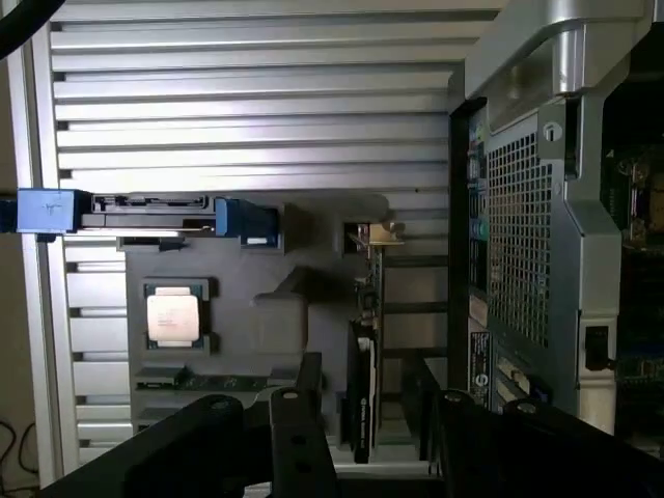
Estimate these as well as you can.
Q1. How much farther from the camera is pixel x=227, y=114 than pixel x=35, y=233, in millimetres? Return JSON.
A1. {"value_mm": 141}

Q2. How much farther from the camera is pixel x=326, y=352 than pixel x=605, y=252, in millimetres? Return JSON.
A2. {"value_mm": 175}

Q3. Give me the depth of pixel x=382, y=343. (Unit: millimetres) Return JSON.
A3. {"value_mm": 350}

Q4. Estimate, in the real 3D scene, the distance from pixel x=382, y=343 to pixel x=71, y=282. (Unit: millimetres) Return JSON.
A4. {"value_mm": 275}

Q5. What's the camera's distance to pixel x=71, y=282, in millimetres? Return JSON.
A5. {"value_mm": 353}

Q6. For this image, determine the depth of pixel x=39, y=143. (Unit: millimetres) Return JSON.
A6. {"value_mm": 347}

